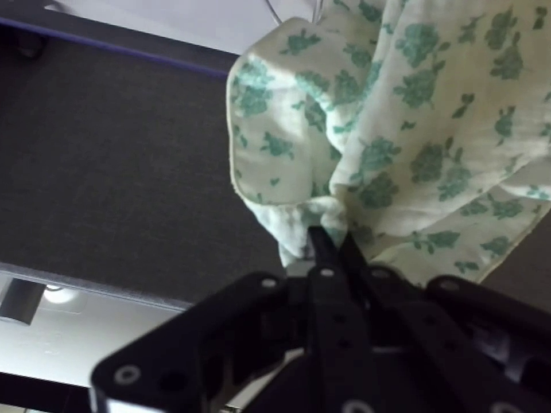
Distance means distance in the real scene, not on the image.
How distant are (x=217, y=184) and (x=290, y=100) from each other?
0.437 metres

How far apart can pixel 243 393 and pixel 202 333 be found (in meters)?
0.028

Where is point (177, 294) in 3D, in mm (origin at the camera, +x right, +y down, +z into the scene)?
(-123, 110, 518)

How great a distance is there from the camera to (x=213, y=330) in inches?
3.87

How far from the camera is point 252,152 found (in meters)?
0.172

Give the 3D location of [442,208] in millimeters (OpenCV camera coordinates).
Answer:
(66, 1, 170)

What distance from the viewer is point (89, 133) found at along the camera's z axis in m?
0.598

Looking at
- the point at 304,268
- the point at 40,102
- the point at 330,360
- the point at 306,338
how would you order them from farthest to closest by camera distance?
the point at 40,102 > the point at 304,268 > the point at 306,338 > the point at 330,360

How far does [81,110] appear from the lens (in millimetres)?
614

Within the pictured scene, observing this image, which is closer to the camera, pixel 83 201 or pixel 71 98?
pixel 83 201

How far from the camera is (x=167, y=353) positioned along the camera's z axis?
9.0cm

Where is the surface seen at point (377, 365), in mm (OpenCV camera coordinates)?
(22, 34, 91)

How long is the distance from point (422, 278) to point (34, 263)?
0.482 metres

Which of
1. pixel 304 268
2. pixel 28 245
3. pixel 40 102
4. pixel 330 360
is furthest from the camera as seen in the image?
pixel 40 102

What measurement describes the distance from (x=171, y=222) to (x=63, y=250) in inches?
5.45

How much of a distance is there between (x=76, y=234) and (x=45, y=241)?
0.037 meters

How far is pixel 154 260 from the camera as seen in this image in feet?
1.744

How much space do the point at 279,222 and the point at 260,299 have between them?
52mm

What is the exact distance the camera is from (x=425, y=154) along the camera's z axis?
16.5 centimetres

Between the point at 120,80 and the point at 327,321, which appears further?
the point at 120,80

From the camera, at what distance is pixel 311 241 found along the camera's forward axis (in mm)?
158

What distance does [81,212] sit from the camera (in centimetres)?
54.3

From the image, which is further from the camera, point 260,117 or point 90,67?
point 90,67
